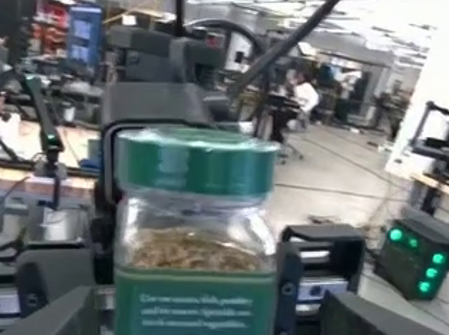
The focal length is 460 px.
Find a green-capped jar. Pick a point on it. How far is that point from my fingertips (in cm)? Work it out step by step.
Where the fingertips would meet: pixel (215, 308), depth ≈ 10.9 cm
Green-capped jar: pixel (196, 241), depth ≈ 11.5 cm
Forward = object depth - fingertip depth = 11.5 - 10.9 = 0.6 cm
Right of the fingertips ≈ -0.4 cm
Down from the fingertips ≈ -1.6 cm
Total distance = √(forward² + right² + down²) = √(0.6² + (-0.4)² + (-1.6)²) = 1.8 cm
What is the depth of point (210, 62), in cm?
24.6
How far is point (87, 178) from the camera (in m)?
1.896
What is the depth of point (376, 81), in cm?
517.8
